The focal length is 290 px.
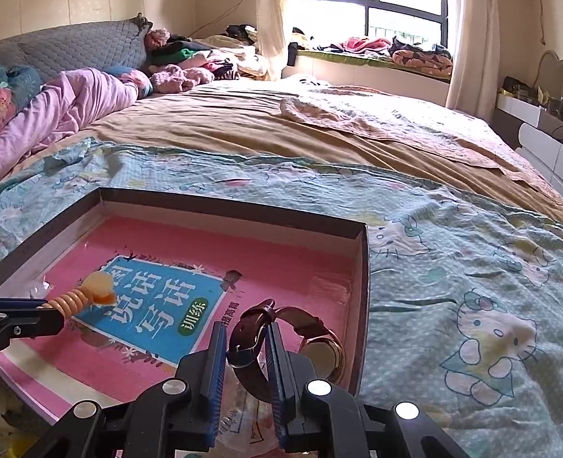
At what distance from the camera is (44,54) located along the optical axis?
0.971m

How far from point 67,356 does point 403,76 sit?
282.4cm

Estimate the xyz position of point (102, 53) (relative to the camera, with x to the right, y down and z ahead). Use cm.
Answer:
(-107.2, -116.8, 134.7)

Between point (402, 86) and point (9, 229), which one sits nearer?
point (9, 229)

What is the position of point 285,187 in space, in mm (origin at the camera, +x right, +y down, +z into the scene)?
(5, -53, 376)

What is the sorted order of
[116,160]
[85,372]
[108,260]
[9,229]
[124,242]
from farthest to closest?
[116,160] > [9,229] > [124,242] > [108,260] > [85,372]

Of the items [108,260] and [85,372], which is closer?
[85,372]

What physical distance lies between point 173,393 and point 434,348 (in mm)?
178

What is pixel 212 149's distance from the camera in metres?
0.515

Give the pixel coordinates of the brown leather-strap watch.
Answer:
(294, 342)

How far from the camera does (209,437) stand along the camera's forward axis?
0.056m

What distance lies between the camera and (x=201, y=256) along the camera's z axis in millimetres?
251

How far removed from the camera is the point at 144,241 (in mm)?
269

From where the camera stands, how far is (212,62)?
1744 mm

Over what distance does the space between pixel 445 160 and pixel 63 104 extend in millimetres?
1094

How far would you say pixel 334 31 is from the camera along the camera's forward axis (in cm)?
257.1

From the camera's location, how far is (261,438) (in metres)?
0.111

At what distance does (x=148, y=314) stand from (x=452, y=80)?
271.8 centimetres
